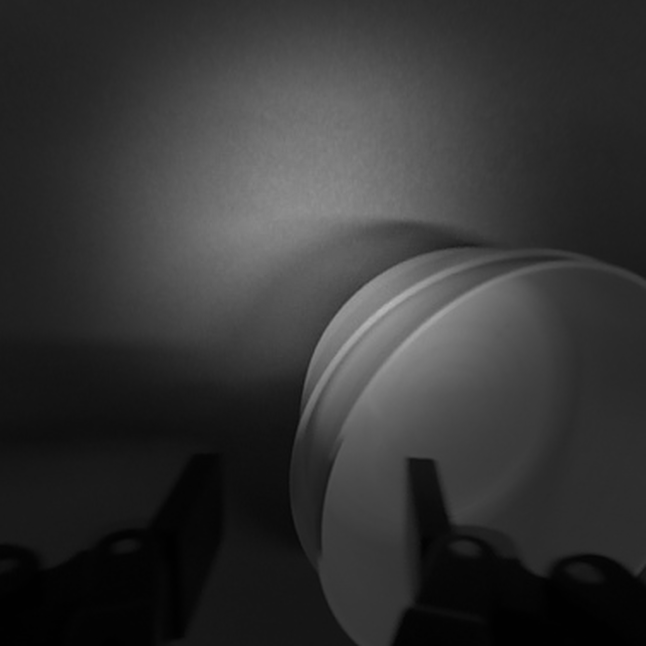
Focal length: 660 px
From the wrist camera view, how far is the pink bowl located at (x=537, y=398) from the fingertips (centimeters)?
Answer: 8.6
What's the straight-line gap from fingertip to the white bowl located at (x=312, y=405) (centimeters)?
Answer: 2.9
